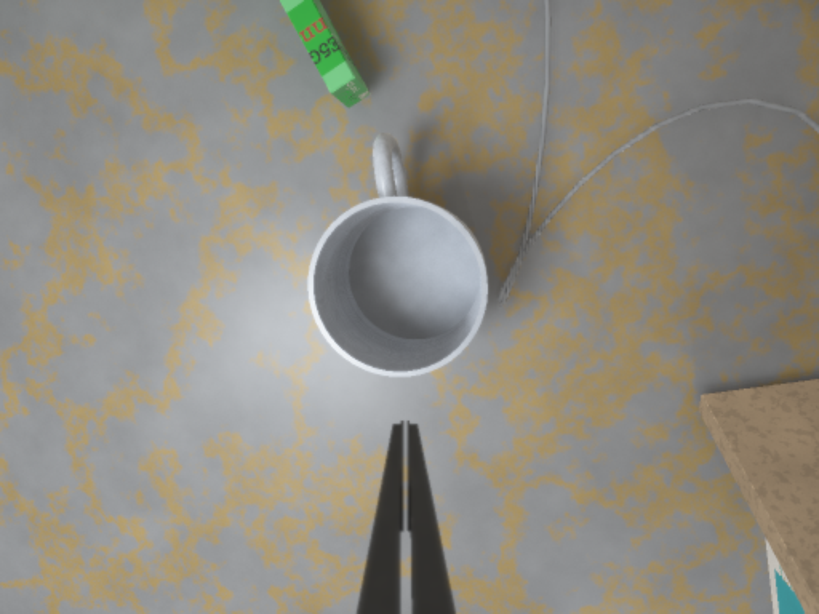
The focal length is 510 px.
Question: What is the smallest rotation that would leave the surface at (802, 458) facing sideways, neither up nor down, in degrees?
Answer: 30°

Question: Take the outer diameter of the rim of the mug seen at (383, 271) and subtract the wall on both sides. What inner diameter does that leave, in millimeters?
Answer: 87 millimetres

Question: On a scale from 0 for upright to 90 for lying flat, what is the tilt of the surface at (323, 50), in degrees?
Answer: 90°

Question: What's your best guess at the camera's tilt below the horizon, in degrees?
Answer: 77°

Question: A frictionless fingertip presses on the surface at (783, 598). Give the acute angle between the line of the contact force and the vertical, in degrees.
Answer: 90°

